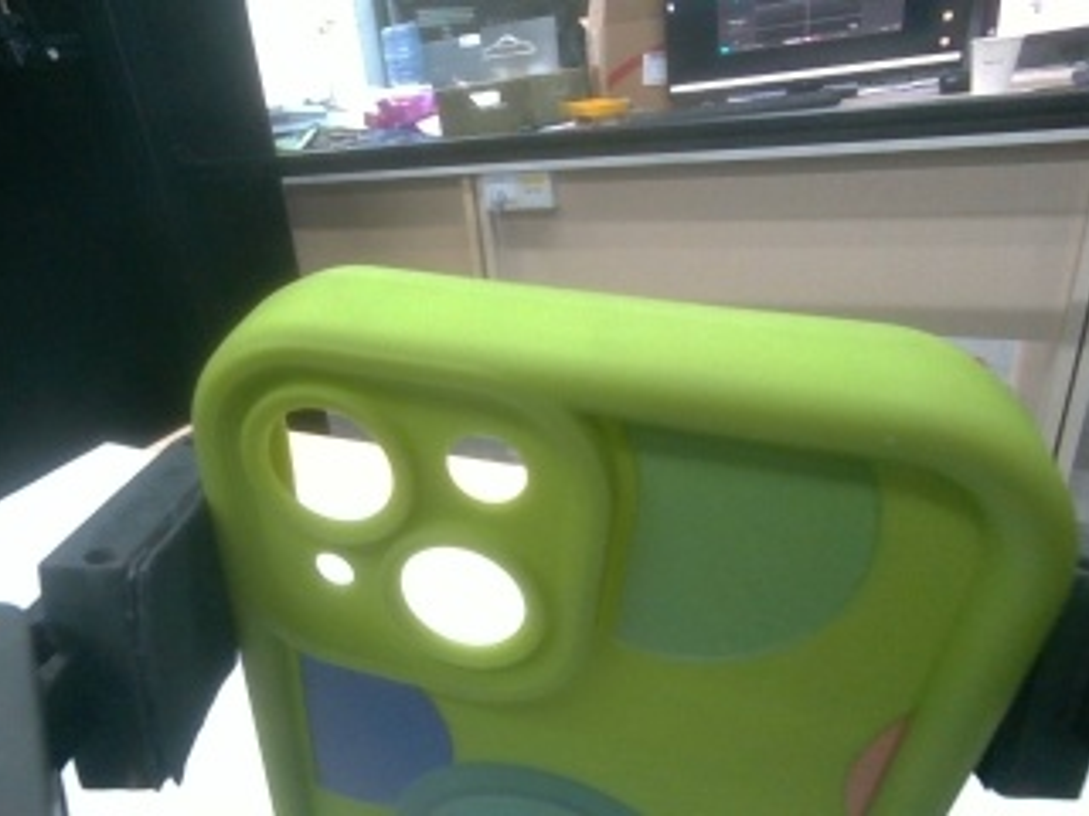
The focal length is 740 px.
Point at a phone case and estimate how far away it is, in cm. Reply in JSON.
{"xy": [709, 620], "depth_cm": 7.2}
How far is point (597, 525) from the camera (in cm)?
6.8
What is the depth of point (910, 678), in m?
0.070
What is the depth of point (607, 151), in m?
1.273
